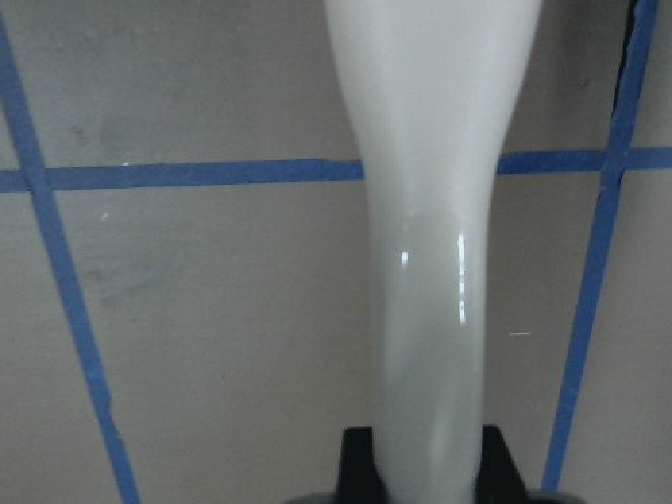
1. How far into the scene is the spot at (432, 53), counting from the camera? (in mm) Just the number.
103
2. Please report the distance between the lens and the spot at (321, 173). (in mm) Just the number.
257
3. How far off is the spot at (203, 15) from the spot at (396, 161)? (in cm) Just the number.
14.5
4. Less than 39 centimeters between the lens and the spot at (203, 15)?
Yes
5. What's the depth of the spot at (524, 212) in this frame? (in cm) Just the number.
26.5
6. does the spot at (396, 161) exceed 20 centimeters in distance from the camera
No
